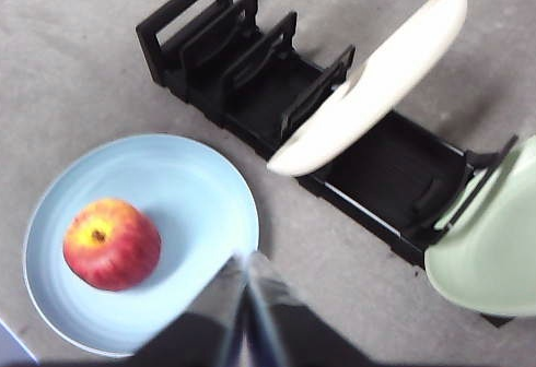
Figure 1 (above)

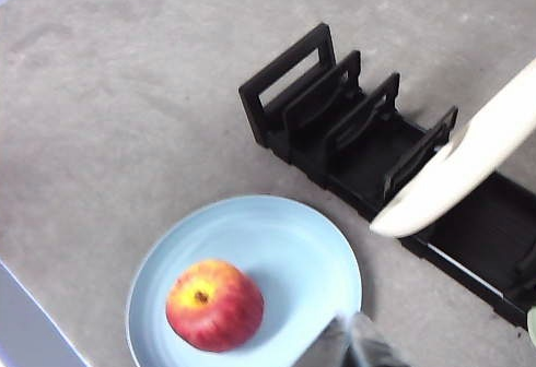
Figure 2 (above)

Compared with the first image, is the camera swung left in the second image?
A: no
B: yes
B

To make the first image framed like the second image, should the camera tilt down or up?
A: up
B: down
A

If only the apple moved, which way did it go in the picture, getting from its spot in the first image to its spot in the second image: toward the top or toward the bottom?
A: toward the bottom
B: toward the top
A

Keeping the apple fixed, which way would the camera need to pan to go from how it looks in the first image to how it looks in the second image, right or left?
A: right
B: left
B

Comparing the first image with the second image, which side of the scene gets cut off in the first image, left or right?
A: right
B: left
B

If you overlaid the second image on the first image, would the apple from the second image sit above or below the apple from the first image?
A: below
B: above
A

